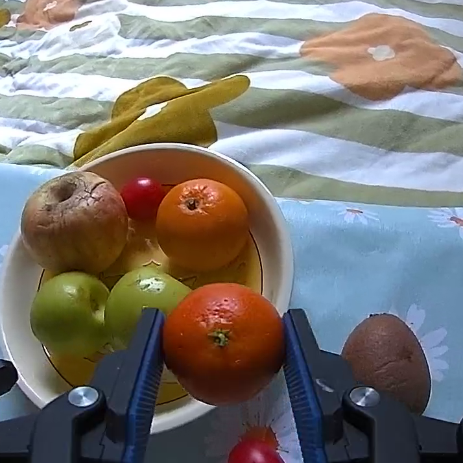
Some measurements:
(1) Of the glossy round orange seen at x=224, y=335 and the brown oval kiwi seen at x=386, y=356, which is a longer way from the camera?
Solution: The brown oval kiwi
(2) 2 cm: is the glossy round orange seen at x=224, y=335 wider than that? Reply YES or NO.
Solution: YES
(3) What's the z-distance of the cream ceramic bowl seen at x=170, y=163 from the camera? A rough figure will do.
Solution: ~29 cm
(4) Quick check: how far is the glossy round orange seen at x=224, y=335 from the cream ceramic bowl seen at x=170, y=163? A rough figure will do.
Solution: ~20 cm
